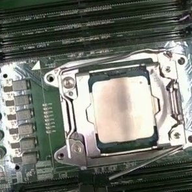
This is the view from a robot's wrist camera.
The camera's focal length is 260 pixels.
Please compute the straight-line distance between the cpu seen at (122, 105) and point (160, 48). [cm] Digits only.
5.0
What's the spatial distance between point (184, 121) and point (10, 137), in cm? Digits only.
12.6
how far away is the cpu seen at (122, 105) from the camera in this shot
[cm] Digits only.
18.2
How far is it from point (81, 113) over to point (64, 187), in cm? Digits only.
5.5
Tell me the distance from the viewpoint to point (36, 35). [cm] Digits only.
18.2
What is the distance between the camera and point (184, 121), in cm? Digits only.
19.1
